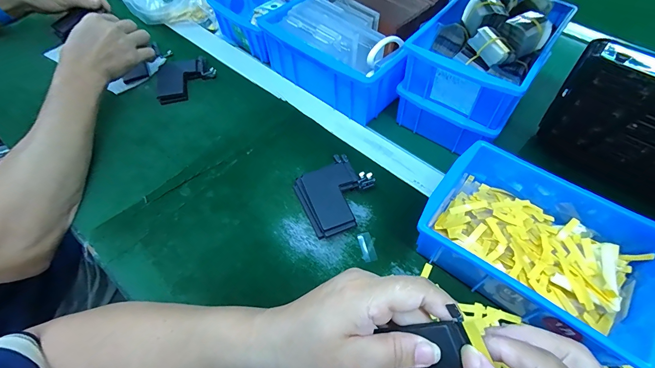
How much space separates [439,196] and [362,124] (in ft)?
0.565

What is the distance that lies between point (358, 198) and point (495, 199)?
0.152m

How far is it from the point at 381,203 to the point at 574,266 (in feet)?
0.649

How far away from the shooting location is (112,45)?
444 millimetres

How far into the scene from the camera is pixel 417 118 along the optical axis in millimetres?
423

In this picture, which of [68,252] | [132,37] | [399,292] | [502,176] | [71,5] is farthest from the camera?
[71,5]

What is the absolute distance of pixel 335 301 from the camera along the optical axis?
0.186 meters

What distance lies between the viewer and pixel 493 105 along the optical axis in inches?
13.28

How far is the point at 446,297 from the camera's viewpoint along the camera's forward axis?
182 millimetres

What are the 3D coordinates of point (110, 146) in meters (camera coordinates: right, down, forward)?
(-0.279, -0.048, 0.430)

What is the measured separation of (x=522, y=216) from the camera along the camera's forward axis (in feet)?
1.078

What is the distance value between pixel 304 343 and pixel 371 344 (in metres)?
0.038

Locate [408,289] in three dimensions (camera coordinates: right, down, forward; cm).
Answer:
(4.6, 6.0, 18.1)

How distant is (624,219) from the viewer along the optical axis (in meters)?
0.297

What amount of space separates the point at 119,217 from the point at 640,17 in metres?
0.953

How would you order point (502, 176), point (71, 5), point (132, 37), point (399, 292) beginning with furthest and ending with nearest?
point (71, 5) > point (132, 37) > point (502, 176) > point (399, 292)

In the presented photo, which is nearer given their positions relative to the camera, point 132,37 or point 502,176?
point 502,176

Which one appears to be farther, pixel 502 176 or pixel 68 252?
pixel 68 252

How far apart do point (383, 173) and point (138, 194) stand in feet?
0.969

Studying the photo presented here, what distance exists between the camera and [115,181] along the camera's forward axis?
1.313ft

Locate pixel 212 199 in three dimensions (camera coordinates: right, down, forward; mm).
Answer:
(-135, 19, 389)

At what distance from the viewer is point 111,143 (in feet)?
1.423

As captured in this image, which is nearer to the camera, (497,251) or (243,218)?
(497,251)
